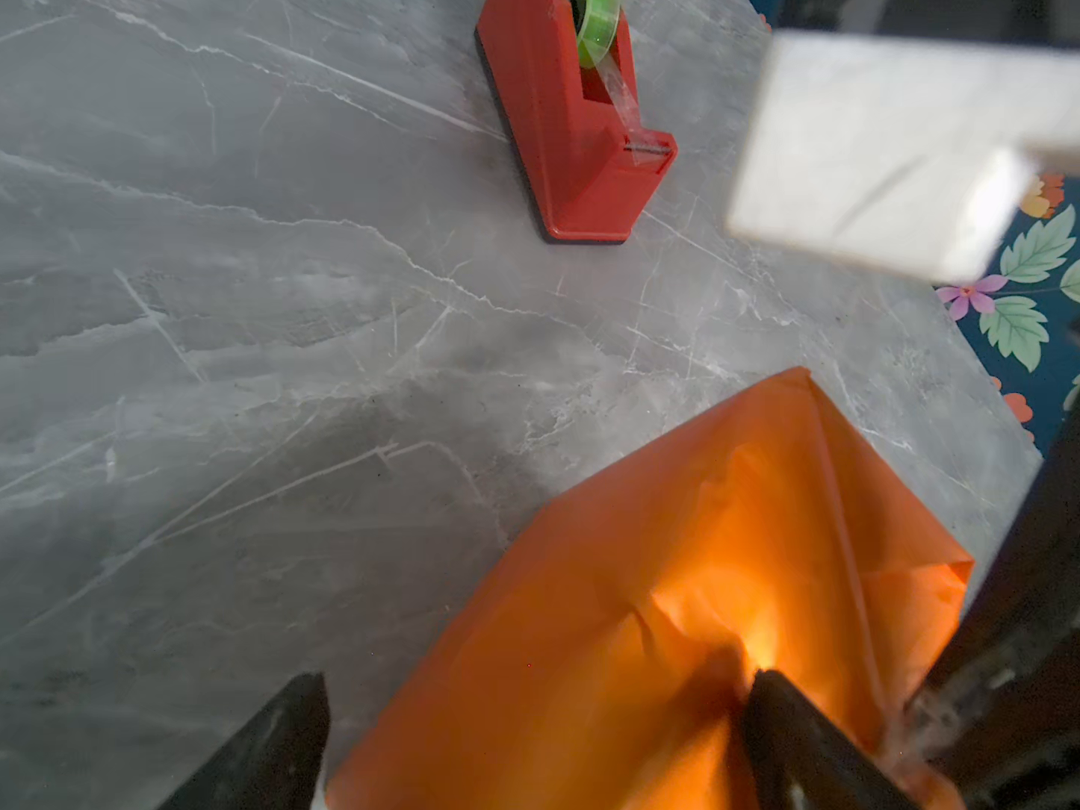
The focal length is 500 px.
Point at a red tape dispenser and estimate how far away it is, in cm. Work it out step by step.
Position in the image: (551, 30)
Endpoints: (505, 122), (635, 76)
Apparent span = √((635 - 505)² + (122 - 76)²) = 138 px
Physical span ≈ 7.3 cm
Distance = focal length × physical span / apparent span = 500 × 7.3 / 138 = 26.4 cm
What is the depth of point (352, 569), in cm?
18.5
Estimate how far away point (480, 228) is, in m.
0.262
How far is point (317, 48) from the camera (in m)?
0.256
